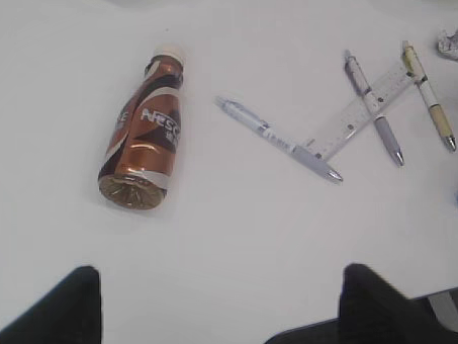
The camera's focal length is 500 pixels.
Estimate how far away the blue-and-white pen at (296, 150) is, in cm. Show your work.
True span ≈ 14.9 cm
Edges: (216, 97), (341, 180)
Span in pixels = sqrt((341 - 216)^2 + (180 - 97)^2) = 150 px
Distance = focal length * true span / span in pixels = 500 * 14.9 / 150 = 49.7 cm
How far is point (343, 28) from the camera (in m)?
0.587
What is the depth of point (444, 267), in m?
0.462
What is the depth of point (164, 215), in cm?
44.2
